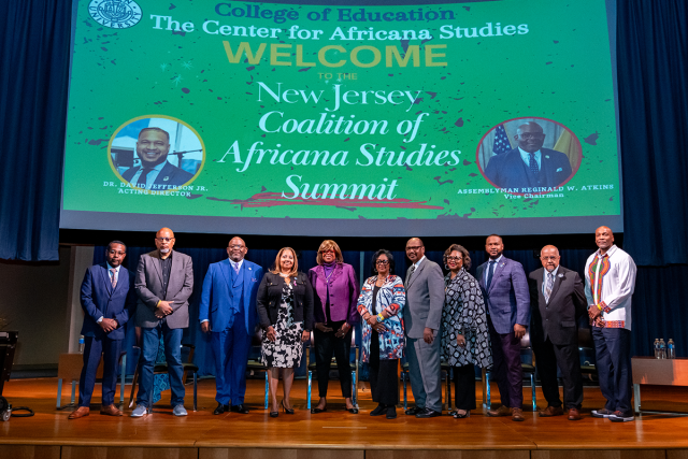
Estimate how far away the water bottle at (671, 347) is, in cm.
429.7
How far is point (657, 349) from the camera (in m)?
4.254
